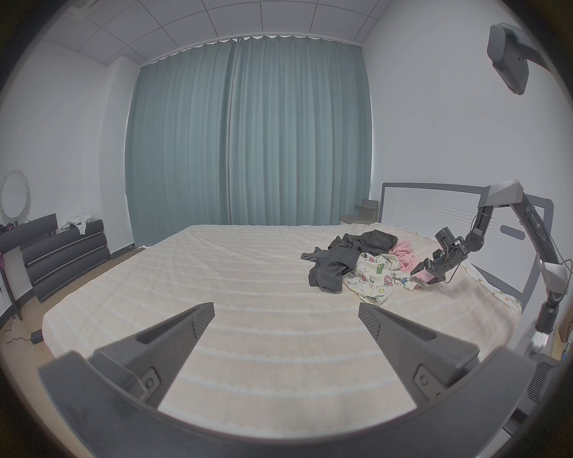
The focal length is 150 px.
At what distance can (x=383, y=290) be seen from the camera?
0.485 meters

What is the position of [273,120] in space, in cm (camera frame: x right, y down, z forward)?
(-14.0, -119.3, 148.3)

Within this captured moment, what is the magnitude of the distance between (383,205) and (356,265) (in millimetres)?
1208

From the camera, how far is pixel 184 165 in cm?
155.8

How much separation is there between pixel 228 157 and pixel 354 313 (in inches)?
69.63

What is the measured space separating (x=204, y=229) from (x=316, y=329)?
49.53 inches

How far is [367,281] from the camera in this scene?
52.0 cm

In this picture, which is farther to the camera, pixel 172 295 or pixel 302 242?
pixel 302 242

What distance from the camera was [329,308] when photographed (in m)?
0.428

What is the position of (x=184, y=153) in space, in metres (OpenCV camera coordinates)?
(-1.203, -0.894, 1.519)

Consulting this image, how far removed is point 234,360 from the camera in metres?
0.260

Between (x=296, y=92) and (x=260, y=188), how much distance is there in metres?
1.218

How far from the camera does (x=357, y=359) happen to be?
10.16 inches

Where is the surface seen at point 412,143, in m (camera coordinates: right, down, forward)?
(1.067, -0.719, 0.973)

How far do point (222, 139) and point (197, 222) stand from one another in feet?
3.357

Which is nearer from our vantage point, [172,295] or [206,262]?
[172,295]

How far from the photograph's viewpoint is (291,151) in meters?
1.583

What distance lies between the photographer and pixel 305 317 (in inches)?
15.73

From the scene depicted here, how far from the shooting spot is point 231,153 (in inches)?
61.05

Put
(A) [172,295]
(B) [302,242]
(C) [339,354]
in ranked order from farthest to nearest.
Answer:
(B) [302,242]
(A) [172,295]
(C) [339,354]

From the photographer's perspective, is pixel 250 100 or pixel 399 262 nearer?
pixel 399 262

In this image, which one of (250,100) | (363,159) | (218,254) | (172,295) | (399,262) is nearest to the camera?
(172,295)

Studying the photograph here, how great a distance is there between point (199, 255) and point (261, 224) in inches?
40.82
